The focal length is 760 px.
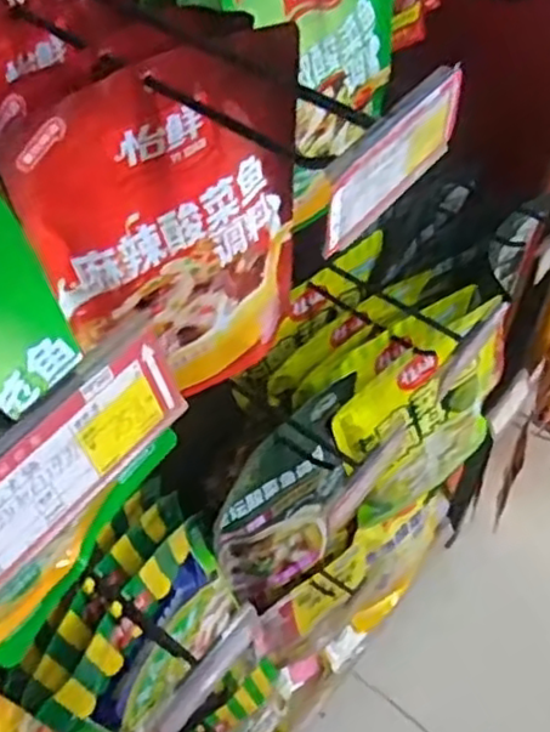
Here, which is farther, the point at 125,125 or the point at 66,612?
the point at 66,612

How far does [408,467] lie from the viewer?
0.796m

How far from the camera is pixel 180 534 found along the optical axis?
0.629 m

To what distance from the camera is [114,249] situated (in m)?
0.453

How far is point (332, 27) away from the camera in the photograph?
1.822 feet

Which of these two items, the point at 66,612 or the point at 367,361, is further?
the point at 367,361

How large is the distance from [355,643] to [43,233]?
104.6cm

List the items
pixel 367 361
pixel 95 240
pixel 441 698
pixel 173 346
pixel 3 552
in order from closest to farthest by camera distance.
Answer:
1. pixel 3 552
2. pixel 95 240
3. pixel 173 346
4. pixel 367 361
5. pixel 441 698

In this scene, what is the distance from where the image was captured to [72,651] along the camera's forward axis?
22.56 inches

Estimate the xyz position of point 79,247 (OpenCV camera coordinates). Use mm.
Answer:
(-112, -68, 445)

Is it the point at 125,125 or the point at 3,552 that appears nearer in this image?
the point at 3,552

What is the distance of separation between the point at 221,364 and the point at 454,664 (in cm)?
130.2

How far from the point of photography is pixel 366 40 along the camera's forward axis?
0.595m

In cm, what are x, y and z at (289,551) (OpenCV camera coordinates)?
(1.5, 19.0, 78.1)

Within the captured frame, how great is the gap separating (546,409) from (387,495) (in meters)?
0.406

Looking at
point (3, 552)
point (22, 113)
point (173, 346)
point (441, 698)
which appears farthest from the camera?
point (441, 698)

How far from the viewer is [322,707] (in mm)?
1298

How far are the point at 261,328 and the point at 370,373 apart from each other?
0.519 ft

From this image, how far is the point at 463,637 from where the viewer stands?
5.435 ft

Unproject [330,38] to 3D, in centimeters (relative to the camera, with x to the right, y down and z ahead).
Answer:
(4.1, -24.1, 56.1)

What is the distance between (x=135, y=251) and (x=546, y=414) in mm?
820

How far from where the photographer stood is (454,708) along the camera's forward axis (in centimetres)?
160.2

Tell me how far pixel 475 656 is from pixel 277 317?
4.419 ft
